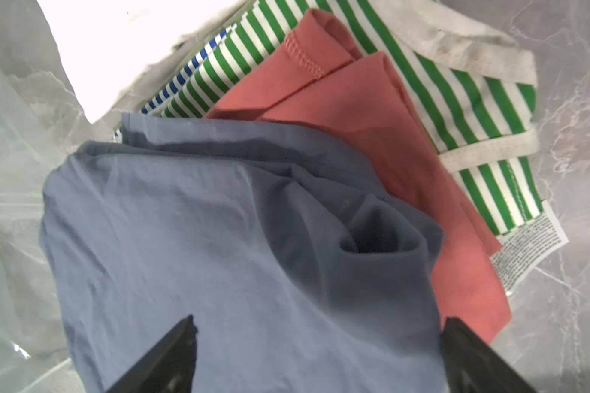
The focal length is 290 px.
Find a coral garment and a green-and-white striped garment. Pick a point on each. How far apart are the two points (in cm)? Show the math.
Coral garment: at (337, 92), depth ≈ 12.7 cm
Green-and-white striped garment: at (466, 71), depth ≈ 13.3 cm
Difference in the image plane ≈ 6.1 cm
Depth difference = 13.3 - 12.7 = 0.6 cm
Total distance = sqrt(difference in the image plane^2 + depth difference^2) = sqrt(6.1^2 + 0.6^2) = 6.1 cm
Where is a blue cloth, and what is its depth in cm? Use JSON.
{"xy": [243, 224], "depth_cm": 13.6}
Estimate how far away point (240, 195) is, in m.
0.135
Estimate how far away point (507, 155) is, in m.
0.137
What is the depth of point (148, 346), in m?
0.173
